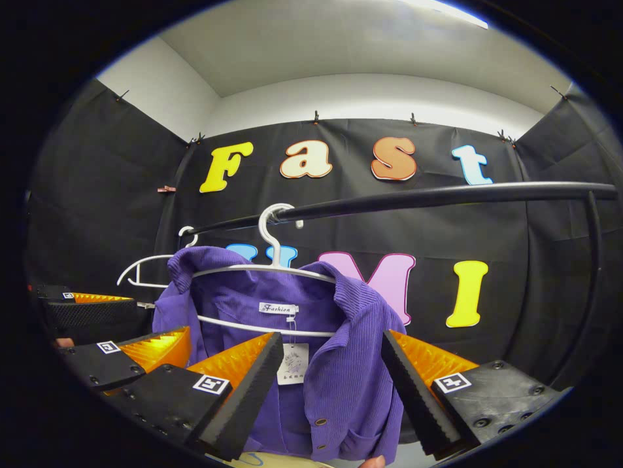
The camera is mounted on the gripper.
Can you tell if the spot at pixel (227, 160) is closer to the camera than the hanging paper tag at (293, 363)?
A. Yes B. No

B

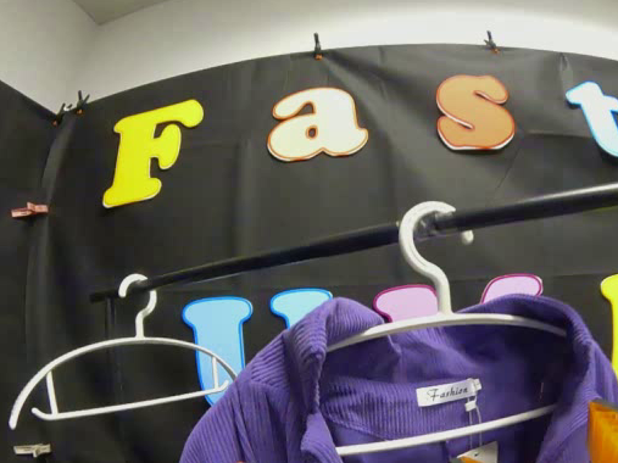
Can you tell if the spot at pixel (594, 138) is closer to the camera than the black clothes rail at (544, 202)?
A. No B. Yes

A

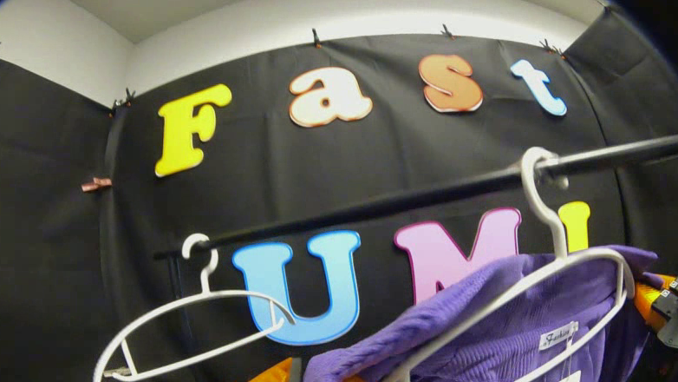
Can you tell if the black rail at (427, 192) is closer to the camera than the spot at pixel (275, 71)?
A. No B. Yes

B

